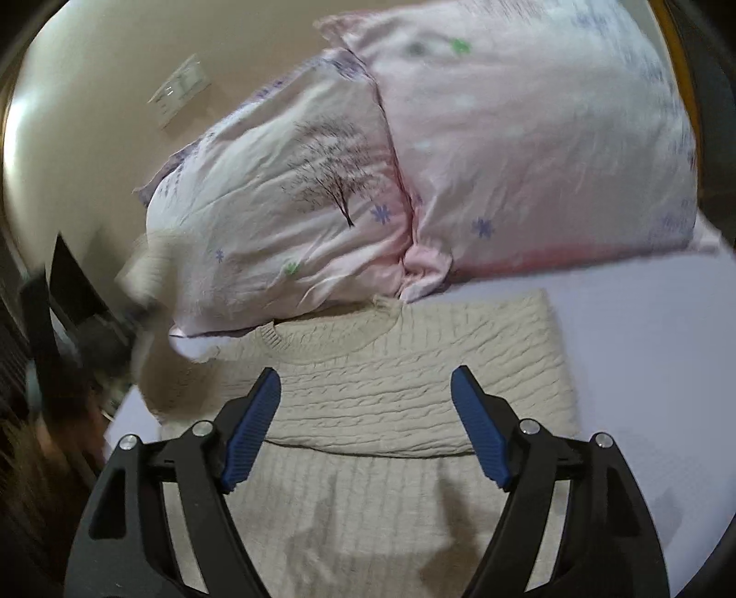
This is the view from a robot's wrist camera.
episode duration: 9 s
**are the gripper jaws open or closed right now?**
Open

**Say the depth of the cream sweater near column 414, row 368. Reply in plain English.**
Roughly 9.7 in.

**I want to know how far the cream sweater near column 414, row 368 is from the surface at column 221, row 426. Reply in plain English.**
Best guess: 7.5 in.

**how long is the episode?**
9 s

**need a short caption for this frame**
A gripper reaches toward a cream knit sweater laid on a bed in front of printed pillows.

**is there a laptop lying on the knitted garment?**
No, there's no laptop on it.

